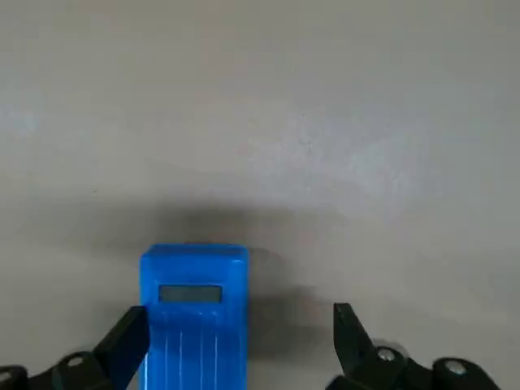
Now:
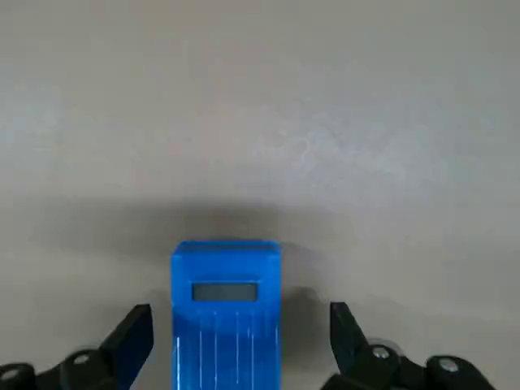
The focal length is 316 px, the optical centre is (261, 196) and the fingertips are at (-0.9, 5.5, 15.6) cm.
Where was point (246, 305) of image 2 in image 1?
[210, 307]
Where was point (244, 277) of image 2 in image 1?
[208, 280]
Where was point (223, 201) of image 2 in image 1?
[196, 204]
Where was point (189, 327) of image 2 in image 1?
[156, 328]
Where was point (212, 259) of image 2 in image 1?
[179, 262]
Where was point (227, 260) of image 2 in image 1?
[193, 263]
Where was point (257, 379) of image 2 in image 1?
[220, 379]
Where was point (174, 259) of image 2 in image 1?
[143, 261]
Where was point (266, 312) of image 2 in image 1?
[229, 314]
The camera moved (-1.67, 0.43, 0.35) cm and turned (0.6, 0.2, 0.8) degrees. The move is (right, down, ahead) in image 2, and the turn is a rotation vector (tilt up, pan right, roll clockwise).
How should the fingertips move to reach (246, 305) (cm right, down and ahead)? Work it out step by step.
In image 1: (210, 307)
Lens distortion: small
Corrected for the turn = (210, 307) rotated by (-0.6, -0.2, -0.8) degrees = (210, 312)
Shift in x = 210 − 246 = -36 px
Pixels from centre = 210 − 261 = -51 px
Depth = (focal length × move right − pixels from centre × move ahead) ÷ shift = (316 × (-1.67) − (-51) × 0.35) ÷ (-36) = (-527.72 − (-17.85)) ÷ (-36) = -509.87 ÷ (-36) = 14.2 cm
Right of the camera = (x − centre x) × depth ÷ focal length = (246 − 261) × 14.2 ÷ 316 = -0.7 cm
Down from the camera = (y − centre y) × depth ÷ focal length = (305 − 196) × 14.2 ÷ 316 = 4.9 cm
Offset = (right, down, depth) − fingertips = (-0.7, 4.9, 14.2) − (-0.9, 5.5, 15.6) = (0.2, -0.6, -1.4) cm
Is that point where the fingertips would close? yes
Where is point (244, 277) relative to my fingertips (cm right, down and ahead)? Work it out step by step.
In image 1: (208, 280)
Lens distortion: small
Corrected for the turn = (208, 280) rotated by (-0.6, -0.2, -0.8) degrees = (208, 284)
Shift in x = 208 − 244 = -36 px
Pixels from centre = 208 − 261 = -53 px
Depth = (focal length × move right − pixels from centre × move ahead) ÷ shift = (316 × (-1.67) − (-53) × 0.35) ÷ (-36) = (-527.72 − (-18.55)) ÷ (-36) = -509.17 ÷ (-36) = 14.1 cm
Right of the camera = (x − centre x) × depth ÷ focal length = (244 − 261) × 14.1 ÷ 316 = -0.8 cm
Down from the camera = (y − centre y) × depth ÷ focal length = (277 − 196) × 14.1 ÷ 316 = 3.6 cm
Offset = (right, down, depth) − fingertips = (-0.8, 3.6, 14.1) − (-0.9, 5.5, 15.6) = (0.1, -1.9, -1.5) cm
Is that point where the fingertips would close? no
